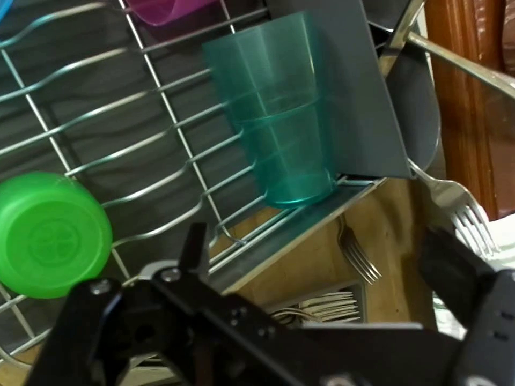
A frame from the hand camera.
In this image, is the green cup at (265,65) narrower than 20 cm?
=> yes
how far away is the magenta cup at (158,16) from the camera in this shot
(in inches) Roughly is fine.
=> It's about 11 in away.
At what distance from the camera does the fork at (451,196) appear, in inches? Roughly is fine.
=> I'd say 12 in.
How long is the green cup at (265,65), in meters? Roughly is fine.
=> About 0.14 m, I think.
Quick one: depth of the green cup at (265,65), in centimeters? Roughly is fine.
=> That's 28 cm.
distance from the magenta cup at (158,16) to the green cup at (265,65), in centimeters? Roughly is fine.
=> About 9 cm apart.
